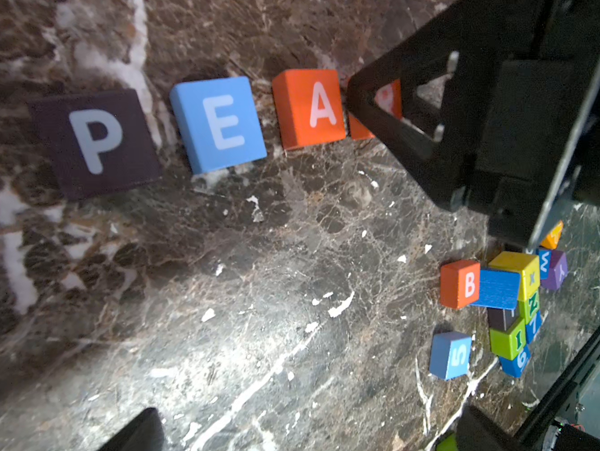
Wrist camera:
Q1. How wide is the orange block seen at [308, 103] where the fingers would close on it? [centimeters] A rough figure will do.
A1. around 3 cm

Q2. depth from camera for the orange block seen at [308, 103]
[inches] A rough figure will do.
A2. around 5 in

